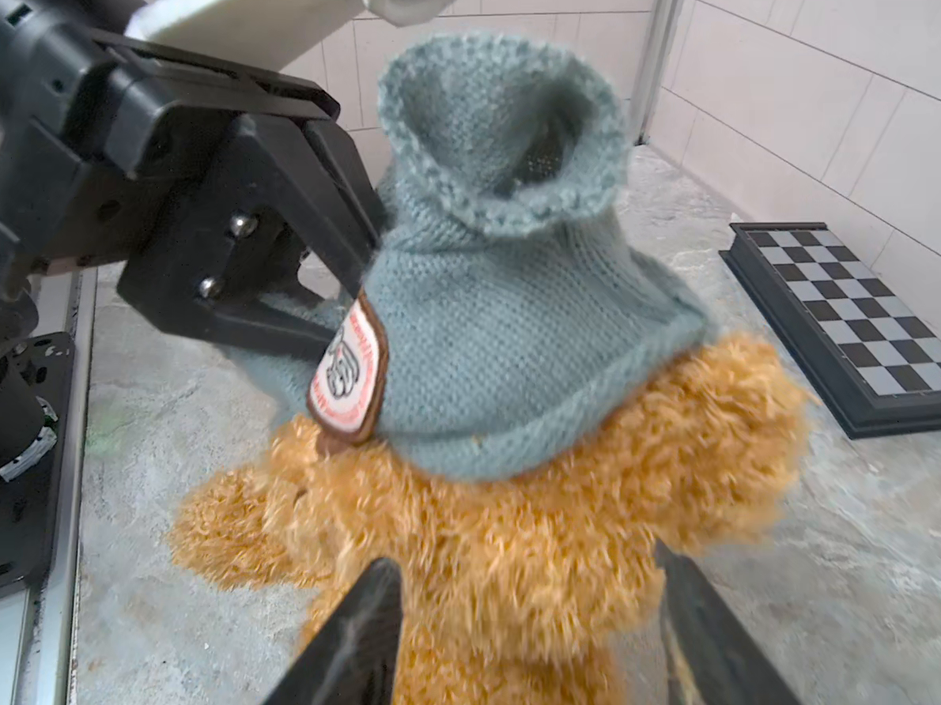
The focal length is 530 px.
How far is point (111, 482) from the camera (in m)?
0.362
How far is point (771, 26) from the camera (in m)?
0.650
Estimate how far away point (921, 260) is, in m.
0.558
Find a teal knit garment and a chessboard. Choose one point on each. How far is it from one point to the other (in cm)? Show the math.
Teal knit garment: at (533, 318), depth ≈ 11.3 cm
Chessboard: at (886, 374), depth ≈ 45.5 cm
Difference across the image ≈ 31.8 cm
Depth difference = 45.5 - 11.3 = 34.2 cm
Distance = √(difference across the image² + depth difference²) = √(31.8² + 34.2²) = 46.7 cm
